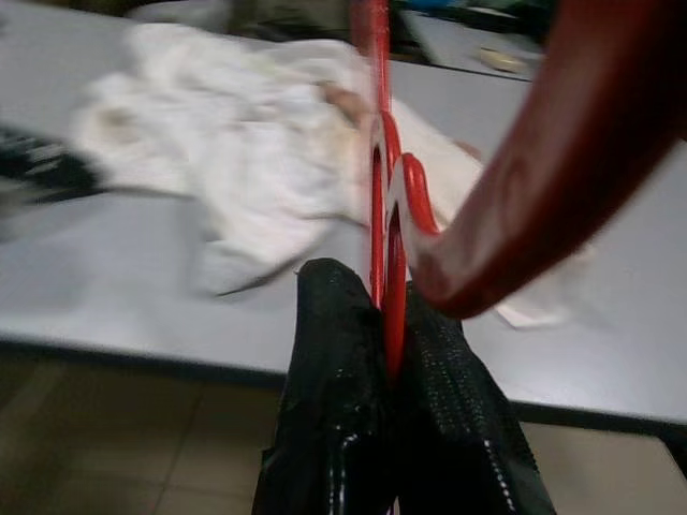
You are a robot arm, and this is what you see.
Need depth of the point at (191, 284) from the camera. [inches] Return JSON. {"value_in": 9.0}
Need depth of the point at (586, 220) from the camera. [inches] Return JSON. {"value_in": 1.8}
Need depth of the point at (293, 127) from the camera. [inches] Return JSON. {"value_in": 14.2}
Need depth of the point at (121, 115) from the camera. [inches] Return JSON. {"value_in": 14.2}
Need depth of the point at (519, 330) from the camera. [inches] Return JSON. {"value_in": 9.5}
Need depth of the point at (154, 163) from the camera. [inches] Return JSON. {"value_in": 12.2}
